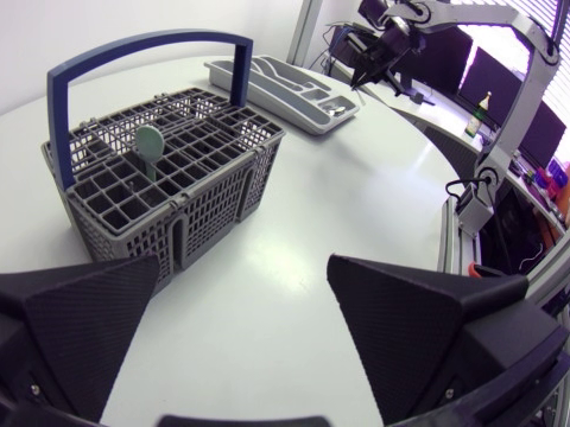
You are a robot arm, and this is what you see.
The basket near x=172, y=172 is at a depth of 19.4 centimetres.
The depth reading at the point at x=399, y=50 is 40.4 centimetres.
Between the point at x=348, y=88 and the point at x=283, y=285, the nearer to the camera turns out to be the point at x=283, y=285.
